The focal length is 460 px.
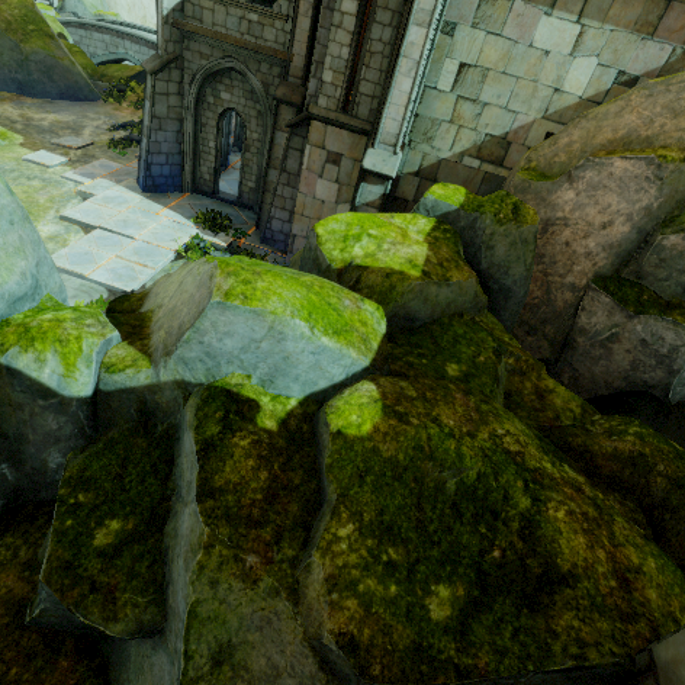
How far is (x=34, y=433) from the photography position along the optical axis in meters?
4.70

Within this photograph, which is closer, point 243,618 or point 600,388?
point 243,618

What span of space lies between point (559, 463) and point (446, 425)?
1258 millimetres

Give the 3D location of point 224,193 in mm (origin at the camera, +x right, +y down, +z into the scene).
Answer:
(-4120, -5169, 16094)

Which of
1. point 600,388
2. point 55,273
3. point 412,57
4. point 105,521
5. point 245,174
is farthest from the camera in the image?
point 245,174

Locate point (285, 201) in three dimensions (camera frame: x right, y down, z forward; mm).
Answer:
(-1655, -4067, 13344)

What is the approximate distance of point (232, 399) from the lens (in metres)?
4.65

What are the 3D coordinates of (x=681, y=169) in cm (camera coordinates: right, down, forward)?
(552, -283, 766)

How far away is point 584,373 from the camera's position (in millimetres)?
8737

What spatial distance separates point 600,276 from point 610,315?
812 millimetres

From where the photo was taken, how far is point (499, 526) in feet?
12.9

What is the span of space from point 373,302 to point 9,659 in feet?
16.3

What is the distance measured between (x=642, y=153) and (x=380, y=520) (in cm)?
783

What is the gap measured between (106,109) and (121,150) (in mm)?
5734

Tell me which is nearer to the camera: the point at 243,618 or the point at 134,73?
the point at 243,618

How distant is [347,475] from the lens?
396cm

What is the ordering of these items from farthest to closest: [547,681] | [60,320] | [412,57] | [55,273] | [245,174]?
[245,174]
[412,57]
[55,273]
[60,320]
[547,681]

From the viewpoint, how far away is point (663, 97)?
26.5ft

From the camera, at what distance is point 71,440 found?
4.92 m

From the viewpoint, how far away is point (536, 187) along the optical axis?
8858 millimetres

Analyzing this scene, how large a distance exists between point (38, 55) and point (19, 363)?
23.1 metres

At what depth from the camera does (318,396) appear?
5.05 m

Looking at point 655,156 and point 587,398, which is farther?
point 587,398
